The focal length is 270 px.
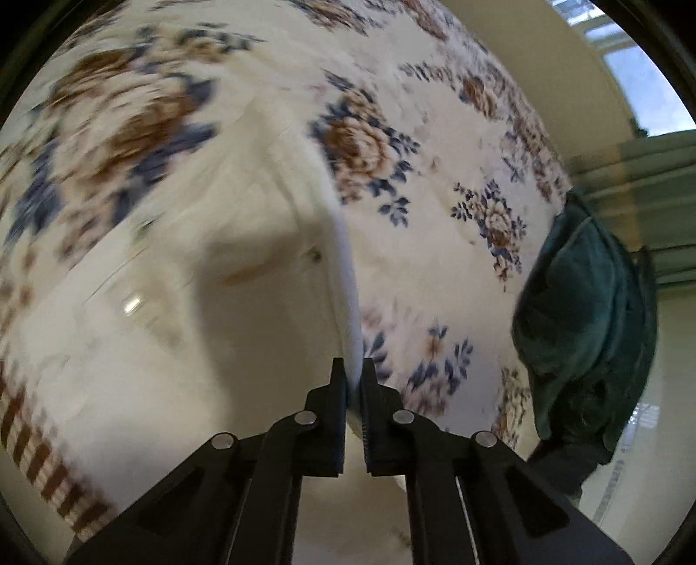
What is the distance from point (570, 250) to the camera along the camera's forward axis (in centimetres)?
42.9

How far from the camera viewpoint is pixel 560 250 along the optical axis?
434 millimetres

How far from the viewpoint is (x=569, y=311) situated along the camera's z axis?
1.210 feet

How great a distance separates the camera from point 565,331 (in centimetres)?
36.7

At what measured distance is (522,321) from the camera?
0.409 metres
